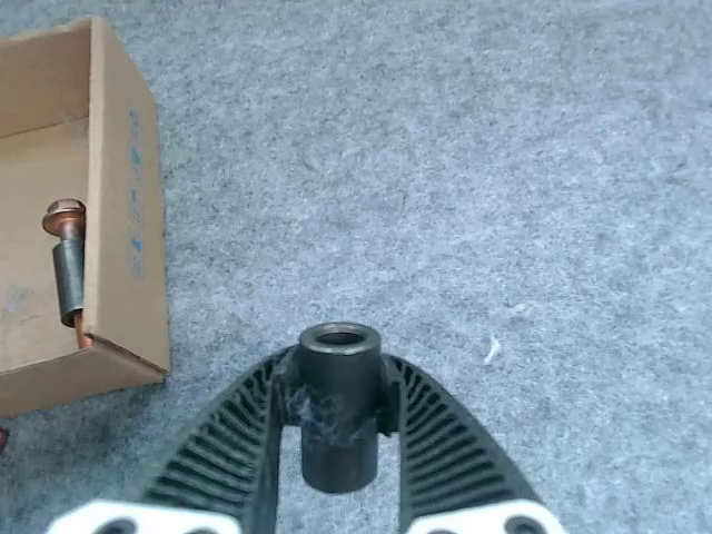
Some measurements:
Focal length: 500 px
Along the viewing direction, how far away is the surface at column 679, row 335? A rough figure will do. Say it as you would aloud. Seven inches.
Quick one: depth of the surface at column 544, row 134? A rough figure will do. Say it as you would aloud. Nine inches.
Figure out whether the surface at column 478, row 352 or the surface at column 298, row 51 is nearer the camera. The surface at column 478, row 352.
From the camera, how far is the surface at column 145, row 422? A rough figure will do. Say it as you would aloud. Eight inches.
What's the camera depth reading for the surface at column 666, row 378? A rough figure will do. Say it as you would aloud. Seven inches.
